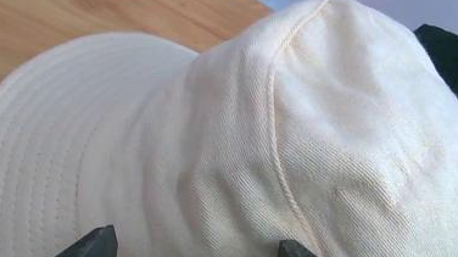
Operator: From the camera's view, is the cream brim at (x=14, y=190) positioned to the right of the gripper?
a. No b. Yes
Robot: a
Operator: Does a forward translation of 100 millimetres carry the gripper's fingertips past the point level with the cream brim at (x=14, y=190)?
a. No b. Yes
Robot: b
